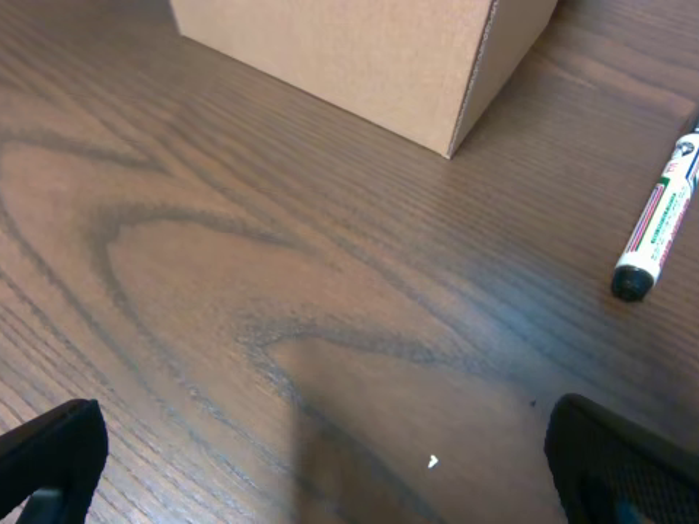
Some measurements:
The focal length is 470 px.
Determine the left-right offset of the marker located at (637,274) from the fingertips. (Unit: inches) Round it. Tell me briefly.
Should be 5 in to the right.
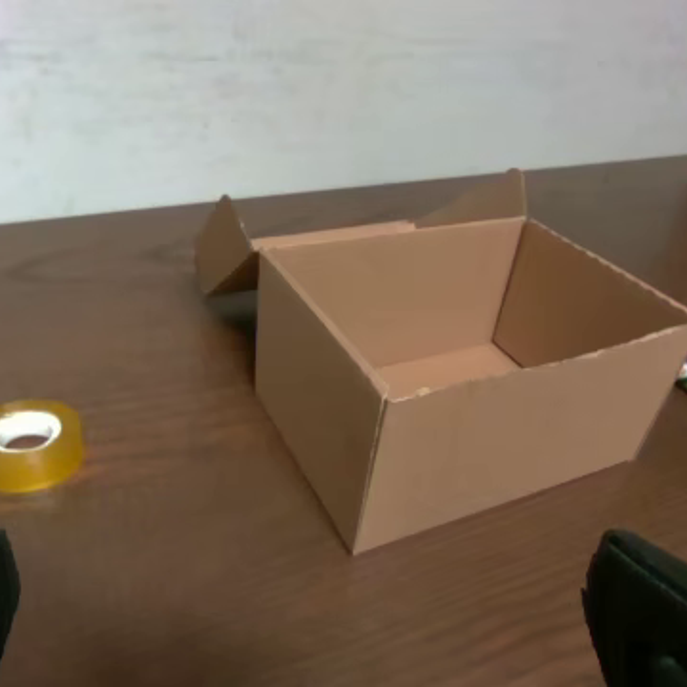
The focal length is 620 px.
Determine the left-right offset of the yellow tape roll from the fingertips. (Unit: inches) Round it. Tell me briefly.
Should be 6 in to the left.
